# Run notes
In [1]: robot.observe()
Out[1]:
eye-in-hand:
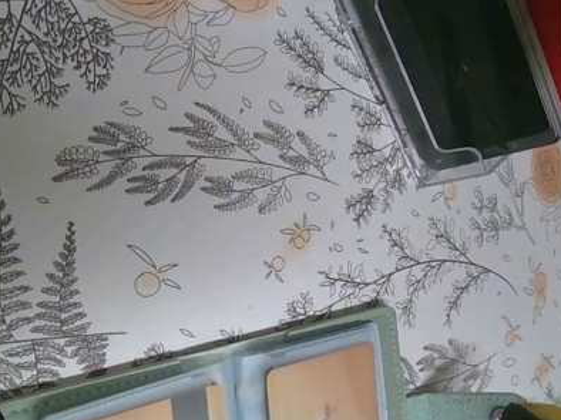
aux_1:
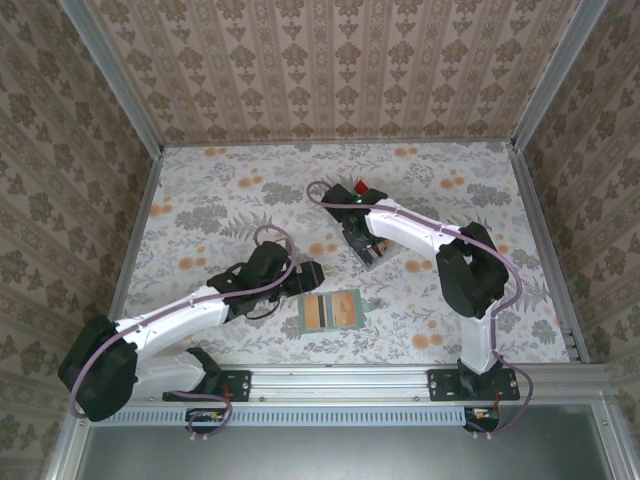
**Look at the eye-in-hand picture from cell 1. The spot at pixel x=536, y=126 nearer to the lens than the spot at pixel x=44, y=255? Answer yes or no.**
no

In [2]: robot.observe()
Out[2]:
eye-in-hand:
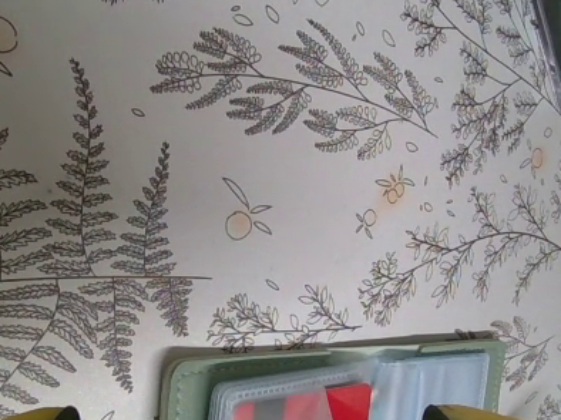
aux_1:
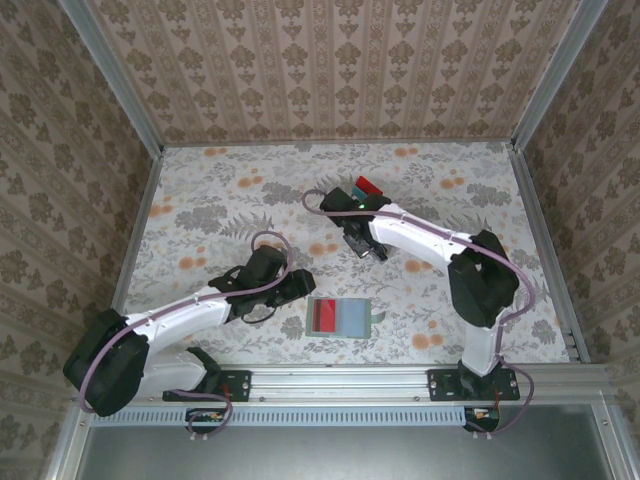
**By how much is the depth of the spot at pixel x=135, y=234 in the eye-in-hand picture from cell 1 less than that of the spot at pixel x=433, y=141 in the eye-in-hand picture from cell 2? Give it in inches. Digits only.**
1.3

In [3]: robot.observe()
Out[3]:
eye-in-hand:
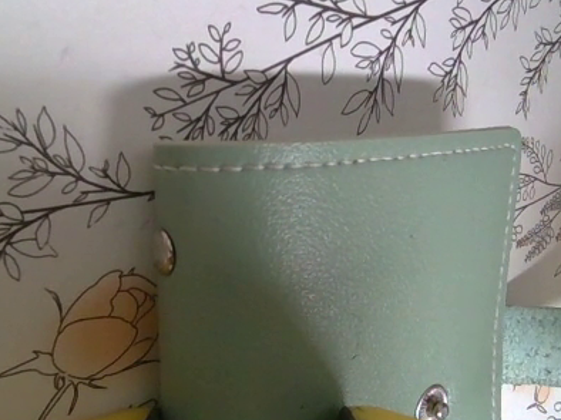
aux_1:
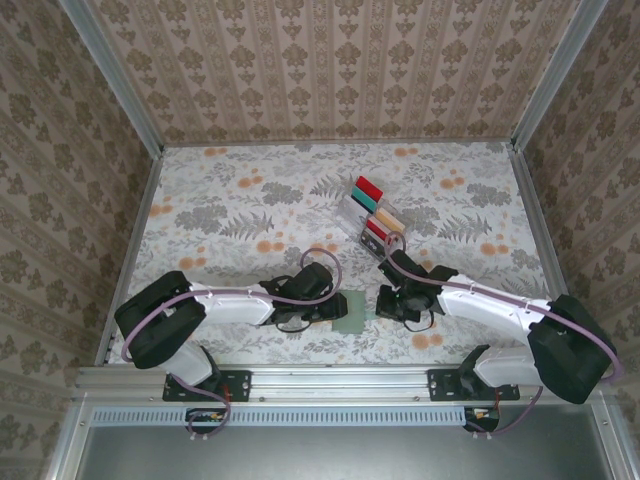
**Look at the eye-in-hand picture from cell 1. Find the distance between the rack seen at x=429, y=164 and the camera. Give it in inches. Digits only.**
9.9

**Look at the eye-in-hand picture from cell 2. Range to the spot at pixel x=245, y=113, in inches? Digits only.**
5.9

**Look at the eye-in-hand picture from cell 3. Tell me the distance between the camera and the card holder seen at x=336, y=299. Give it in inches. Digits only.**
3.4

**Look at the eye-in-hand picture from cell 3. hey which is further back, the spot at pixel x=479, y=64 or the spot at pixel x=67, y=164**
spot at pixel x=479, y=64

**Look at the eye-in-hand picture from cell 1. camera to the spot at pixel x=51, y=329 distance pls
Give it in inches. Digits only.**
6.0

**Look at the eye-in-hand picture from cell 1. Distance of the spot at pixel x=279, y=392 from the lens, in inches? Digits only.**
7.4

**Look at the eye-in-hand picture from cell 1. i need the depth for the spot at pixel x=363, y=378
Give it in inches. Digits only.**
8.5

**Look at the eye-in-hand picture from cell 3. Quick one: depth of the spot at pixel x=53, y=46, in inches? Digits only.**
2.9

